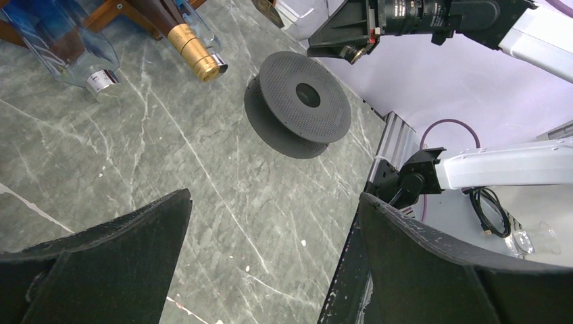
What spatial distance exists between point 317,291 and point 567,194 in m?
0.831

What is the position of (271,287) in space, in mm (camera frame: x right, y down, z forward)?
(-21, 177, 414)

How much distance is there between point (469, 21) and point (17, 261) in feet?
1.528

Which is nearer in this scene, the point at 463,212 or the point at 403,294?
the point at 403,294

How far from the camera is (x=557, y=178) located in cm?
38.0

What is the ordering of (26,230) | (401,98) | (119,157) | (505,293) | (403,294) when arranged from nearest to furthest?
(505,293), (403,294), (26,230), (119,157), (401,98)

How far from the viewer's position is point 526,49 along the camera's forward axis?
1.155 feet

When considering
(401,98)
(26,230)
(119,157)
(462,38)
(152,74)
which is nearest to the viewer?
(26,230)

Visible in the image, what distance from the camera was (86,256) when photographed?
0.071 metres

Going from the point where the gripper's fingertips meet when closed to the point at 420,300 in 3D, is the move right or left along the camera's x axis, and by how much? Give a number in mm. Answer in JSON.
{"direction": "right", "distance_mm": 44}

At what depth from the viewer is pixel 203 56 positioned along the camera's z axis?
32.9 centimetres

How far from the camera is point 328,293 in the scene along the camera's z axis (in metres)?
0.460

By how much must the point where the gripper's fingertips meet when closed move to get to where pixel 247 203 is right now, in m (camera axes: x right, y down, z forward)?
(-0.053, 0.044, 0.303)

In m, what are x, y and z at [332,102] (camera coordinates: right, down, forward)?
(0.089, -0.117, 0.559)

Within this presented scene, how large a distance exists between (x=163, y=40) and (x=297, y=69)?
24.2 cm

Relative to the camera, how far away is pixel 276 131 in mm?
530

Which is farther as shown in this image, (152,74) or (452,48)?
(452,48)

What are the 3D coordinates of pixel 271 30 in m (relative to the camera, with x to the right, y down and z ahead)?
(-0.033, -0.308, 0.671)

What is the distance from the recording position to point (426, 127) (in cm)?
78.6

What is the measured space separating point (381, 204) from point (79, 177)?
369 millimetres

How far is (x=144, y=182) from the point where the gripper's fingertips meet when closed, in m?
0.299

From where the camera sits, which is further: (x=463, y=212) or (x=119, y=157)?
(x=463, y=212)

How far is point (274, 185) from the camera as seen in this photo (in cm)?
49.2

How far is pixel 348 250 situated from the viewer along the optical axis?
1.681ft

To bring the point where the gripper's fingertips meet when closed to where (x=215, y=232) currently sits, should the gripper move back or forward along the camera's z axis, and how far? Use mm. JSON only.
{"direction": "forward", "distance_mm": 258}

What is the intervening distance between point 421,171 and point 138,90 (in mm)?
479

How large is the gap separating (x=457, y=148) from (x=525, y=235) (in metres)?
0.338
